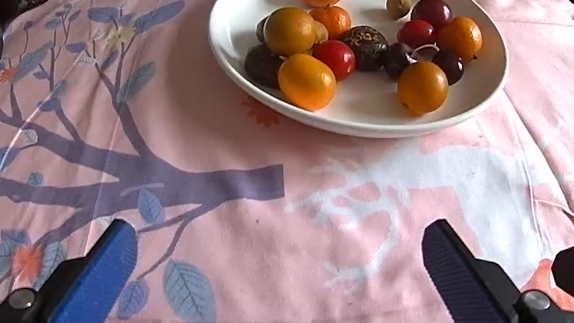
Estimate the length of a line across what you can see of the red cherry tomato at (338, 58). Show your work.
Physical span ≈ 3.1 cm
Edges: (322, 42), (352, 72)
Apparent span = √((352 - 322)² + (72 - 42)²) = 42 px
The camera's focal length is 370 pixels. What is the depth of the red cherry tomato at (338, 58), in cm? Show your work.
Distance from the camera = focal length · physical span / apparent span = 370 · 3.1 / 42 = 27.3 cm
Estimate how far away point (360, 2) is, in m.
0.36
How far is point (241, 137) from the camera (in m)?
0.25
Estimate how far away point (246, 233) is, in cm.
20.6
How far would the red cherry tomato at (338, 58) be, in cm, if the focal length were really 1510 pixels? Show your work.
Distance from the camera = focal length · physical span / apparent span = 1510 · 3.1 / 42 = 111.5 cm
